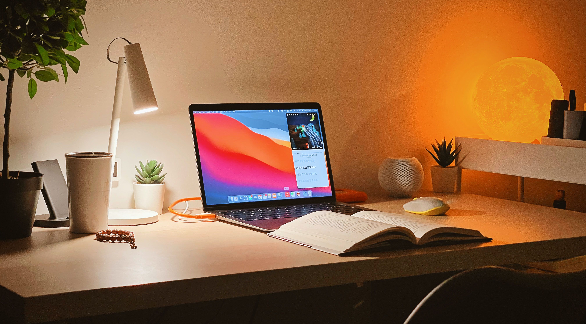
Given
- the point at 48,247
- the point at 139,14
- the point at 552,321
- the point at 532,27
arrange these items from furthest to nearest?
the point at 532,27, the point at 139,14, the point at 48,247, the point at 552,321

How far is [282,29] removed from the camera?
4.68 feet

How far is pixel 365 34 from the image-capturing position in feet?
5.08

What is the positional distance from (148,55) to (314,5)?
1.71ft

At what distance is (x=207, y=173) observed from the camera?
3.92 feet

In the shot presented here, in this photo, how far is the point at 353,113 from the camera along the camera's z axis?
1552 mm

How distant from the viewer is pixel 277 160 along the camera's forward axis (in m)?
1.29

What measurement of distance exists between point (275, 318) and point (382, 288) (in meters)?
0.32

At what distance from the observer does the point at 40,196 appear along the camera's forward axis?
116cm

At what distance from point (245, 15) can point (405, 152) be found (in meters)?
0.69

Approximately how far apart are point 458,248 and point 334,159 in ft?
2.26

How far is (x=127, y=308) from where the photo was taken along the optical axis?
25.3 inches

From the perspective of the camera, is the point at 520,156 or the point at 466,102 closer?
the point at 520,156

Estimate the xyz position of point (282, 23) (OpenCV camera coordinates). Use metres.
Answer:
(-0.03, -0.41, 1.42)

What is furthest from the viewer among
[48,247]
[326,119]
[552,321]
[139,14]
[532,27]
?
[532,27]

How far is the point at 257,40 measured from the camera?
139 cm

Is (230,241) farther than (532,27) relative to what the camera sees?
No

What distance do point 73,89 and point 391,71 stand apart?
96cm

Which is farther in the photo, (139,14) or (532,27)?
(532,27)

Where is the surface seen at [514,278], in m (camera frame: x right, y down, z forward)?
(0.22, 0.12, 0.49)

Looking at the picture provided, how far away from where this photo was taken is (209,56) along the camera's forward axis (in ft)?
4.37

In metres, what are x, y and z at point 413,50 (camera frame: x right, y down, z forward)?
(0.41, -0.37, 1.63)

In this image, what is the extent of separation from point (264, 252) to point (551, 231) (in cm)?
62
